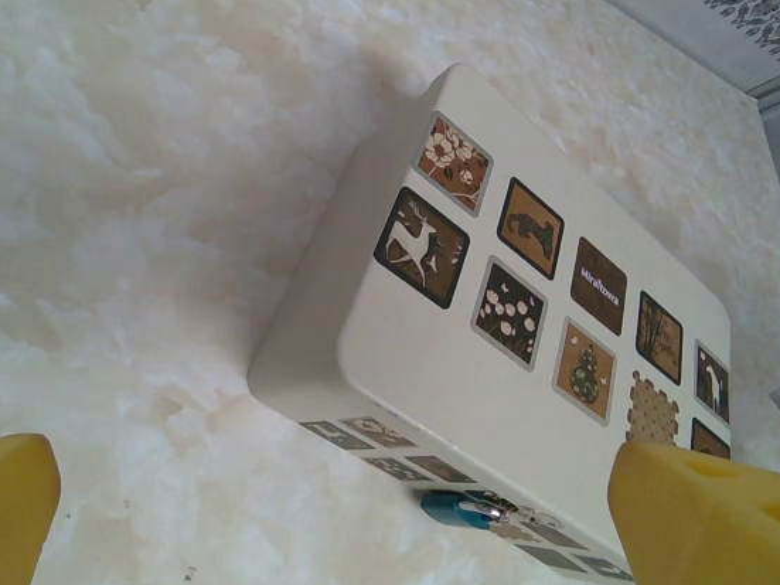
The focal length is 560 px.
* **estimated depth of the padlock @ x=463, y=509 (meters):** 0.253
* **the padlock @ x=463, y=509 to the box @ x=551, y=388 dist (meters):** 0.069
* **the box @ x=551, y=388 camera depth (meters):** 0.239
* **the box @ x=551, y=388 width (real) (meters):** 0.251
